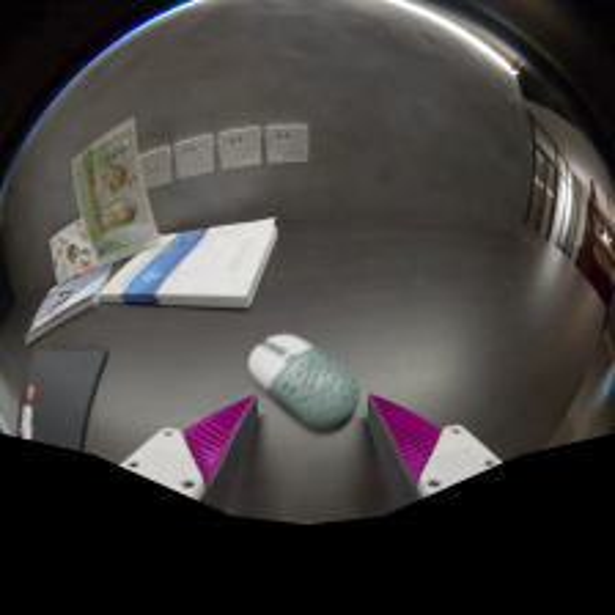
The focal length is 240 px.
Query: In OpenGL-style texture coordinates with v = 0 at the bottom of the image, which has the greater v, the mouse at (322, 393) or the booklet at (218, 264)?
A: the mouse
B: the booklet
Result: B
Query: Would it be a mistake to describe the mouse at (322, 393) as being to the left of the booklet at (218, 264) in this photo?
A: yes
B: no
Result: A
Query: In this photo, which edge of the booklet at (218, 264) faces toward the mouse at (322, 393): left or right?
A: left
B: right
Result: B
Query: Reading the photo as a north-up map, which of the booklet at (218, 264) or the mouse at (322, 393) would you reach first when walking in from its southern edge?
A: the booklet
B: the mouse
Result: B
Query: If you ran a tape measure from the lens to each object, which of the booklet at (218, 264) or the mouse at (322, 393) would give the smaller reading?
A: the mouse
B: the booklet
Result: A
